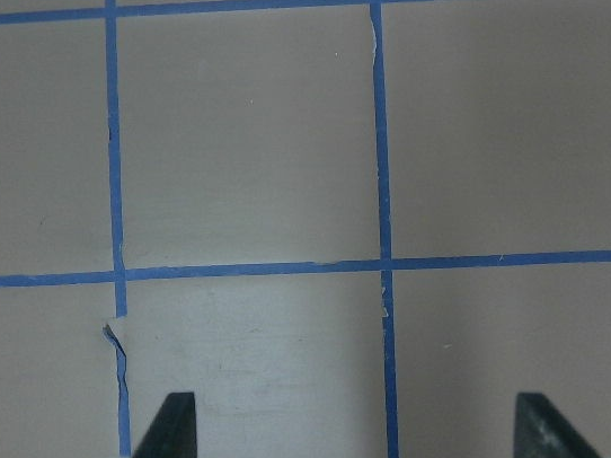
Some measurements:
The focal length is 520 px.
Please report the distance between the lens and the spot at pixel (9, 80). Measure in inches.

About 18.8 in from the camera.

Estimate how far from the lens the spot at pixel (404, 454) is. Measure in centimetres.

47.2 cm or so.

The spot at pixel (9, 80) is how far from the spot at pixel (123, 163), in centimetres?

It comes to 13.1 cm.

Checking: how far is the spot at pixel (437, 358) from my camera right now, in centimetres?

The spot at pixel (437, 358) sits about 46.8 cm away.

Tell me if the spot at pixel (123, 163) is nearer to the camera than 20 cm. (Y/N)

N

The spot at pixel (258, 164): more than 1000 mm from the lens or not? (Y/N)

N

